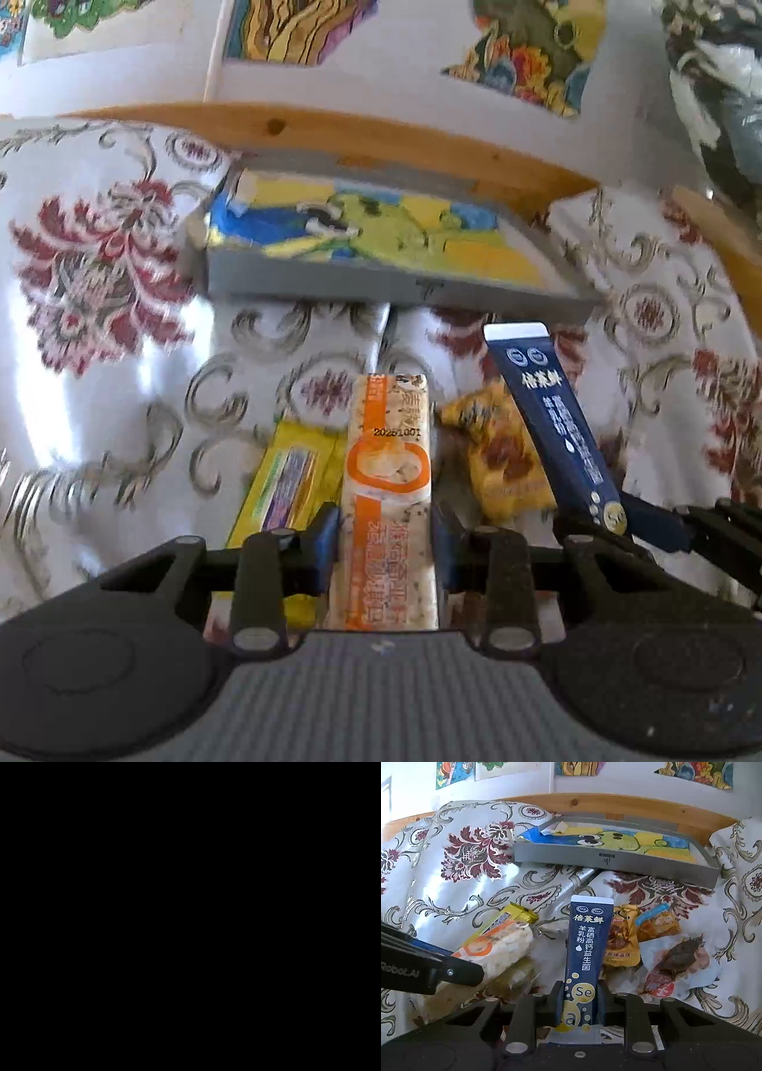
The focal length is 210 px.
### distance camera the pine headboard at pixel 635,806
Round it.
48 centimetres

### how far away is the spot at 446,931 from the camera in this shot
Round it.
26 centimetres

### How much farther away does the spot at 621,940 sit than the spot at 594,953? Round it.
9 centimetres

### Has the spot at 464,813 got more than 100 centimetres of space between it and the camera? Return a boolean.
false

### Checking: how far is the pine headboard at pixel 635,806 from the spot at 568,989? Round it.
51 centimetres

